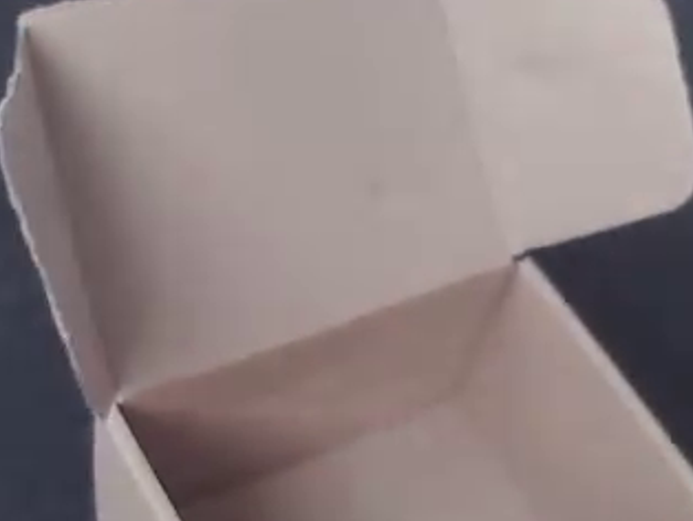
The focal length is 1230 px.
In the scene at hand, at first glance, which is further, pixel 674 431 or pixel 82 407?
pixel 674 431

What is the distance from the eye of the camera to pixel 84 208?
1.262 feet

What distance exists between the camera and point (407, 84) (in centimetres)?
43.9

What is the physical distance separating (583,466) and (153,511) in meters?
0.174

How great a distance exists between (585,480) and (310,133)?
170mm

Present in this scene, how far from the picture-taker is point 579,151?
42.8 cm

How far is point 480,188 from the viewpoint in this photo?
0.451 m

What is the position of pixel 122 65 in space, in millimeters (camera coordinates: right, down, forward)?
(-73, -64, 391)

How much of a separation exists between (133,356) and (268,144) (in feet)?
0.282

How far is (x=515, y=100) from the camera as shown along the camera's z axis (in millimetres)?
439

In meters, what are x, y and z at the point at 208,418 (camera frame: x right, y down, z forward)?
(-0.048, 0.056, 0.425)

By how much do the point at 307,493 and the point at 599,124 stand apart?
0.183 meters

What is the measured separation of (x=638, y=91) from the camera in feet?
1.342

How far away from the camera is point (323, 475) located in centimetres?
48.2

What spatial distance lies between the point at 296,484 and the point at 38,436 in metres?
0.105

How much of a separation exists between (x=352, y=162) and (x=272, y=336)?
6.8cm

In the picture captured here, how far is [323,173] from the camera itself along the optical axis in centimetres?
42.4

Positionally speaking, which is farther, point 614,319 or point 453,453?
point 614,319

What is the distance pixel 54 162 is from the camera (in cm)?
37.7

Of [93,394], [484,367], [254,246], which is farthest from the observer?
[484,367]

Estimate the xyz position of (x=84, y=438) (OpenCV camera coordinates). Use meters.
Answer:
(-0.104, 0.072, 0.475)

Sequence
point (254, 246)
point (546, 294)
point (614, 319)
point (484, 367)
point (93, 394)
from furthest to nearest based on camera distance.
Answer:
point (614, 319) > point (484, 367) > point (546, 294) > point (254, 246) > point (93, 394)

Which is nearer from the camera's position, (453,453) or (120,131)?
(120,131)
